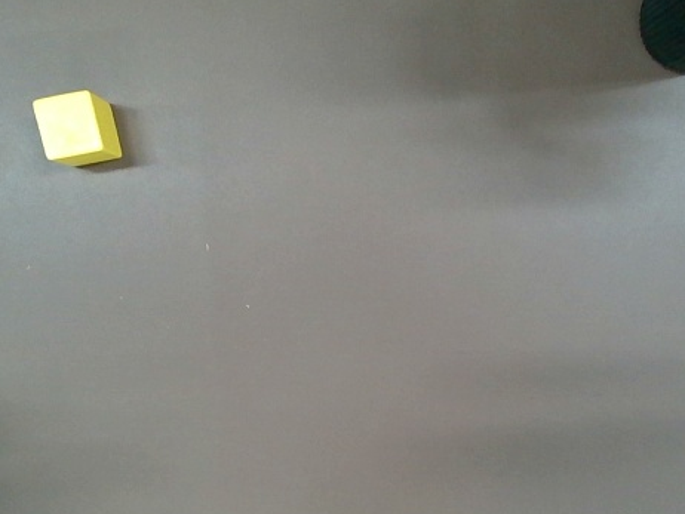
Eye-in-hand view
For my lab report, what is the width of the block, in millimetres? Number only. Answer: 66
In this picture, how far from the camera is the block, in millimetres? Number only. Answer: 474
